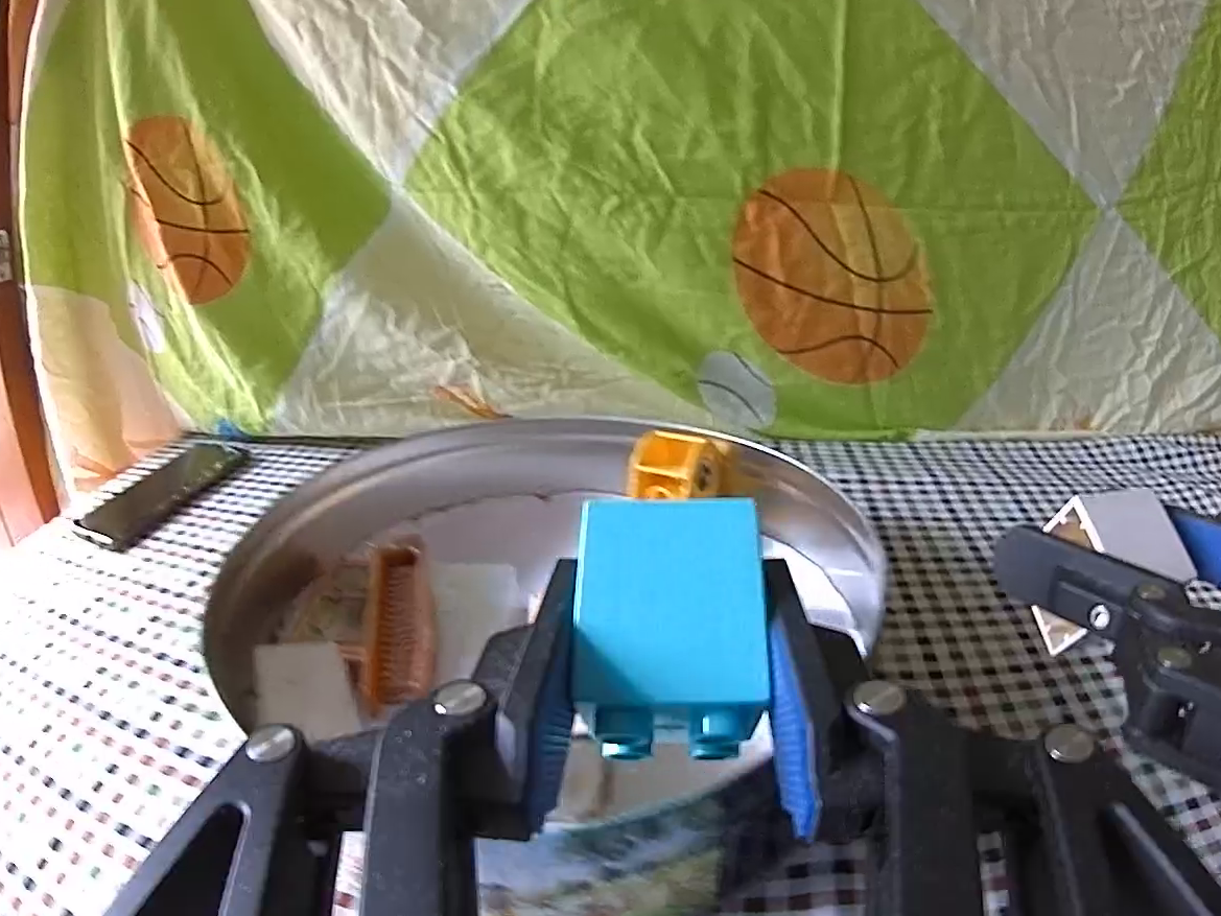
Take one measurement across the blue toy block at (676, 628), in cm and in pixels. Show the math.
True size ~ 3.1 cm
Edges: (574, 628), (766, 628)
Size in the image = 766 - 574 = 192 px
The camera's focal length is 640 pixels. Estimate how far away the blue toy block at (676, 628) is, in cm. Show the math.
Depth = focal length * true size / size in the image = 640 * 3.1 / 192 = 10.3 cm
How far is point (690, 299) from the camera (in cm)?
44.7
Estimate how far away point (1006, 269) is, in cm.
43.5
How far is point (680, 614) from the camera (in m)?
0.099
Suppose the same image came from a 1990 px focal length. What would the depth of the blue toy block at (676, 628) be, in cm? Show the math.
Depth = focal length * true size / size in the image = 1990 * 3.1 / 192 = 32.1 cm
